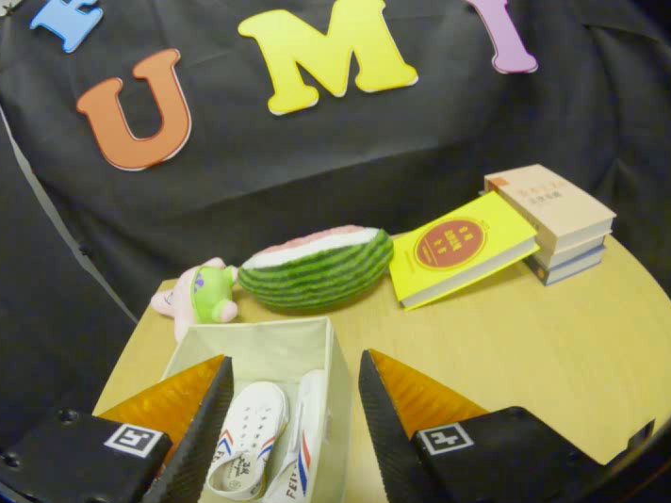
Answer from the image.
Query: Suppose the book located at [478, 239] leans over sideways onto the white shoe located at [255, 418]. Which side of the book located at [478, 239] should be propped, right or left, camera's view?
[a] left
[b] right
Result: a
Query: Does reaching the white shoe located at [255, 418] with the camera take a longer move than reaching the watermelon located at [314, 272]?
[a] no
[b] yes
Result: a
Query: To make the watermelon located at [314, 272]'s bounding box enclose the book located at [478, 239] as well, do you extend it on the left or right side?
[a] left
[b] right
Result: b
